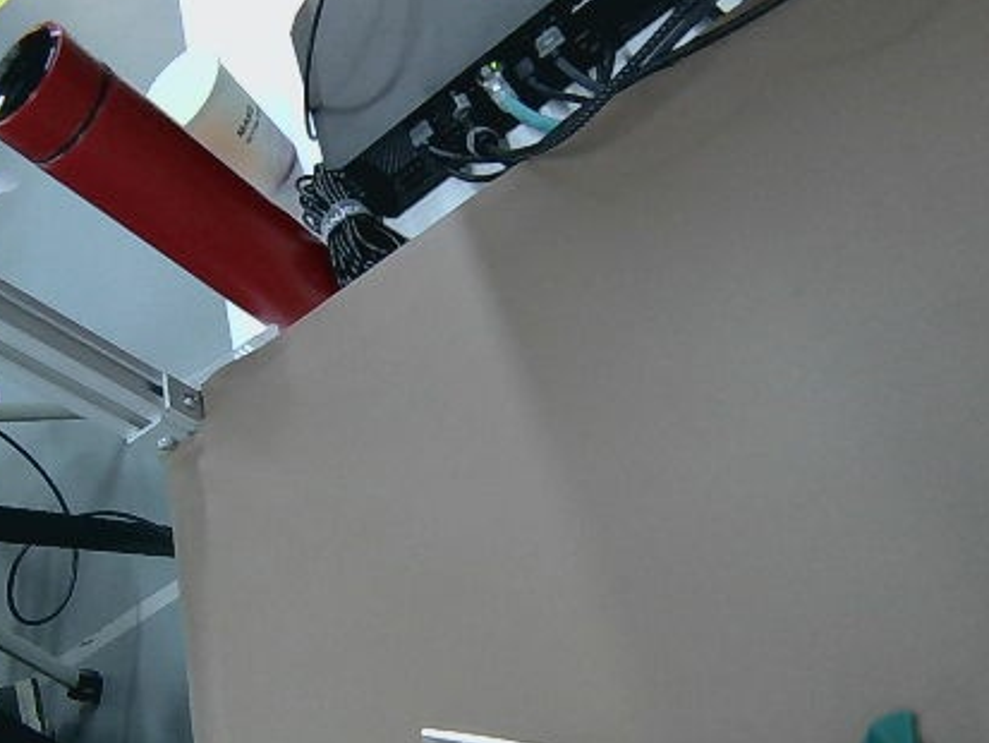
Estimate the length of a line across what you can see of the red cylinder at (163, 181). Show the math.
Actual size ≈ 6.0 cm
Edges: (125, 227), (196, 142)
Size in the image = √((196 − 125)² + (227 − 142)²) = 111 px
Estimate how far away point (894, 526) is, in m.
0.38
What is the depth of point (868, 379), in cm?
40.9
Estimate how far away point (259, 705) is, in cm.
52.5
